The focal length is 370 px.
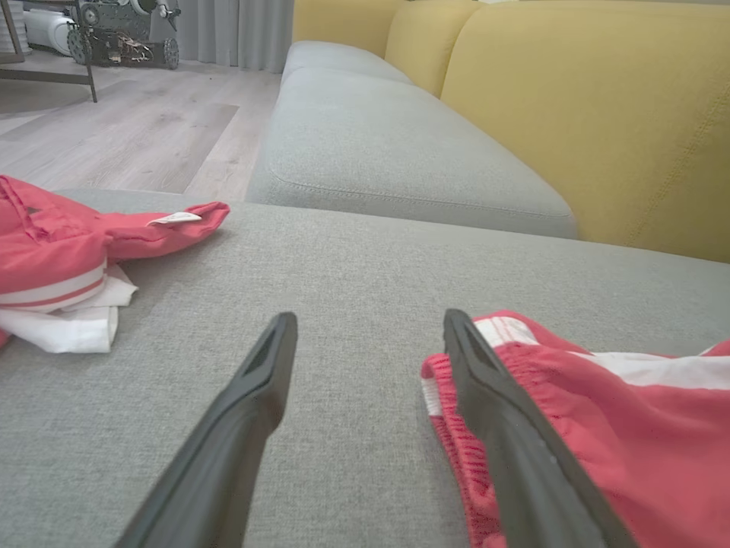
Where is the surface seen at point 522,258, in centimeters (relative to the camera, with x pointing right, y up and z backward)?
(15.3, 1.5, -36.1)

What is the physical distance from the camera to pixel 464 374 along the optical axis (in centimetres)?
8.6

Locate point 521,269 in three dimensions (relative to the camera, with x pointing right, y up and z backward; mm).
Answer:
(141, 4, -334)

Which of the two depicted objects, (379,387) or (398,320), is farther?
(398,320)

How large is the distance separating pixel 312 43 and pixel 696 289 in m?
2.472

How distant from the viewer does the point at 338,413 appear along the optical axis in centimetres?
18.4

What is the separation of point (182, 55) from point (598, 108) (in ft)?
11.623

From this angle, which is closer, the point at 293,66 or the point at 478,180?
the point at 478,180

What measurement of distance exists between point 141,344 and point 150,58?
3.244 meters

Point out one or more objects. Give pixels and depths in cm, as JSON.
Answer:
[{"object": "yellow backrest", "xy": [641, 115], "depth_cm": 59.6}]

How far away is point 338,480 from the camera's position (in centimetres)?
15.8

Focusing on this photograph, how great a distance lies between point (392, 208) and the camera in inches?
22.12

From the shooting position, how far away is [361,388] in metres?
0.198

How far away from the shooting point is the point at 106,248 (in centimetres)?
20.2

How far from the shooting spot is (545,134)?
0.823 m

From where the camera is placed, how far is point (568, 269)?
1.158 ft

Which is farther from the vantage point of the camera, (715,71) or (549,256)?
(715,71)

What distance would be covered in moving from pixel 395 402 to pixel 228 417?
139 mm
